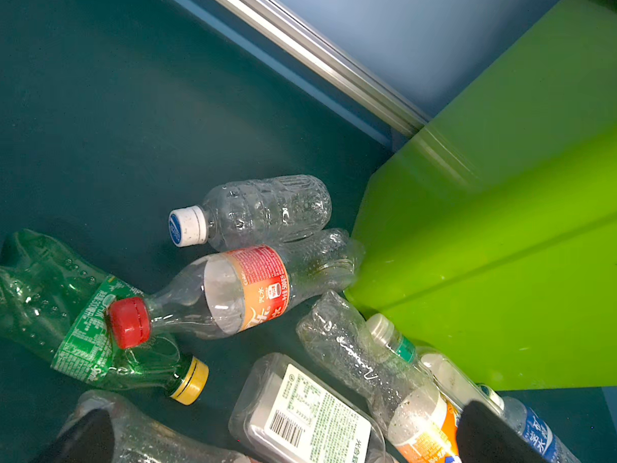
Operator: To place a caption next to the blue label located at <537, 434> inside the gap between the blue label located at <537, 434> and the gripper, should it sit to the right or left of the blue label located at <537, 434>?
Robot: left
Operator: Judging by the camera image, is 'the gripper is not to the right of the green Sprite bottle located at <40, 297>' false or true?
Robot: false
Operator: If a gradient fades the image to black at its bottom edge, which of the blue label located at <537, 434> or the green Sprite bottle located at <40, 297> would be dimmed more?
Robot: the blue label
Operator: To nest the red label located at <259, 267> onto the blue label located at <537, 434>, which horizontal direction must the red label located at <259, 267> move as the camera sees it: right or left?
Robot: right
Operator: If you pan a magnifier upward starting at the photo's bottom edge, which of the blue label located at <537, 434> or the red label located at <259, 267> does it pass over first?
Robot: the blue label
Operator: Which side of the red label located at <259, 267> is the inner side, facing the green Sprite bottle located at <40, 297>, in the image, right or left?
Robot: left
